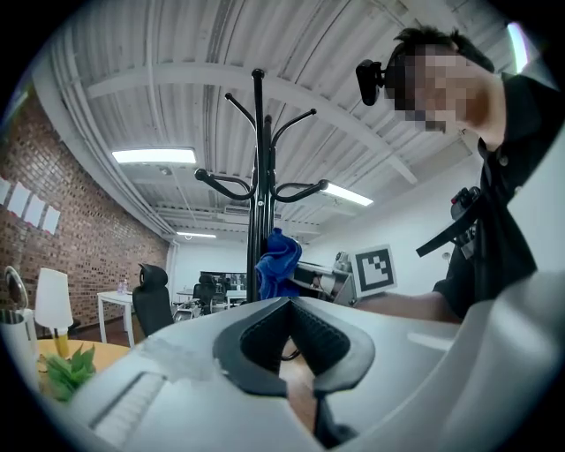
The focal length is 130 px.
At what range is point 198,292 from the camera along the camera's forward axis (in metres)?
2.106

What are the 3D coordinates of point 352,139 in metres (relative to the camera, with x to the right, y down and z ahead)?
(0.956, -1.358, 1.642)

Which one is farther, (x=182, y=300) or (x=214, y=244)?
(x=214, y=244)

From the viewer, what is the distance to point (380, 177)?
2.363m

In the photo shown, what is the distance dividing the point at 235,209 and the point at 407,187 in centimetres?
384.3

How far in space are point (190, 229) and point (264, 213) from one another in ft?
16.326

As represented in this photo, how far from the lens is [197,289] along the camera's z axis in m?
2.156

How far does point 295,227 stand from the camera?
176.16 inches

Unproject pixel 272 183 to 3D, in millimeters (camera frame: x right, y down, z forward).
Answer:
(-34, -102, 274)

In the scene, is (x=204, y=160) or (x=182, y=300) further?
(x=182, y=300)

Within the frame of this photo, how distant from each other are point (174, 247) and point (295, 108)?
5.115 meters

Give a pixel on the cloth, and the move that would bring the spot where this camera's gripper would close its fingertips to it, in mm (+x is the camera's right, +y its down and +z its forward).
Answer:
[279, 263], offset (-20, -8, 73)

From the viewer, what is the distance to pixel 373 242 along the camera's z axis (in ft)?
9.578

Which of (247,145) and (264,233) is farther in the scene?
(247,145)

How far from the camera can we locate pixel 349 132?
1.306 metres

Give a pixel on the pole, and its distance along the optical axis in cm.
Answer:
[261, 177], 25.3 cm

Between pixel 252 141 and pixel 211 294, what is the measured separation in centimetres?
266.6

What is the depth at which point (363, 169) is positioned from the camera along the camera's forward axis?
2224mm

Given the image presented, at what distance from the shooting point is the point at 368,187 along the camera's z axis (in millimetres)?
2733
